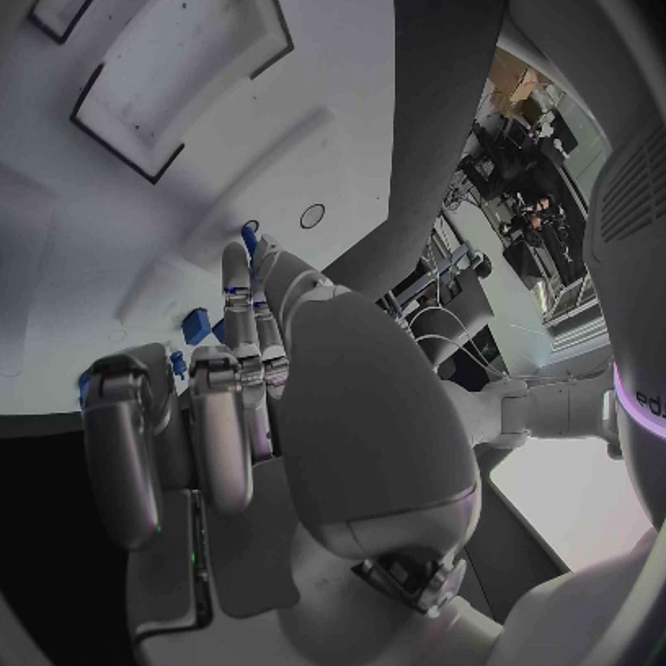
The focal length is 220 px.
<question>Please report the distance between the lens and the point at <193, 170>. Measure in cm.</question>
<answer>Looks like 8.3cm.</answer>
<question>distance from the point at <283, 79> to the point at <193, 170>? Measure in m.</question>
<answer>About 0.056m, straight-line.</answer>
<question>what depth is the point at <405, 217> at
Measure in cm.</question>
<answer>Maybe 30.0cm.</answer>
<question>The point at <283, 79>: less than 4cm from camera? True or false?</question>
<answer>false</answer>
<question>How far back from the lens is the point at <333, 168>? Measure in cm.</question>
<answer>Maybe 14.0cm.</answer>
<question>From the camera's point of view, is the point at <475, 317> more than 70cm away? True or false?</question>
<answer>true</answer>
